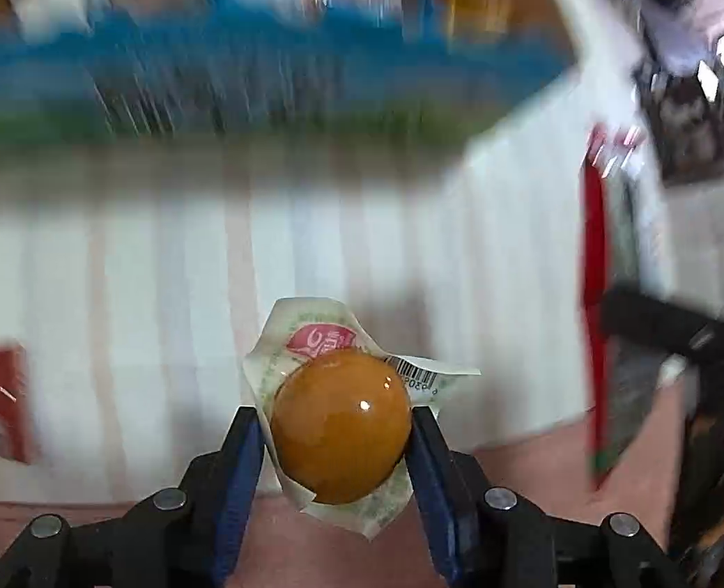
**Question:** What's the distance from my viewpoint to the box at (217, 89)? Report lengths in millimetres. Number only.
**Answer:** 182

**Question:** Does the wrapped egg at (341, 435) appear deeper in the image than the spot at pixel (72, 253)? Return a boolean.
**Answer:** false

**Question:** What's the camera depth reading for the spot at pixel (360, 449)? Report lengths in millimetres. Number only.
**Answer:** 103

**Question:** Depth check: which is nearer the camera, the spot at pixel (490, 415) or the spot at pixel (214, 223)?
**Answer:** spot at pixel (214, 223)

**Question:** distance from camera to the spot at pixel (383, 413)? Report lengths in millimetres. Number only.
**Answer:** 106

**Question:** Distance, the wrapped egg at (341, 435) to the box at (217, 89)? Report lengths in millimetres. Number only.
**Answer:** 169

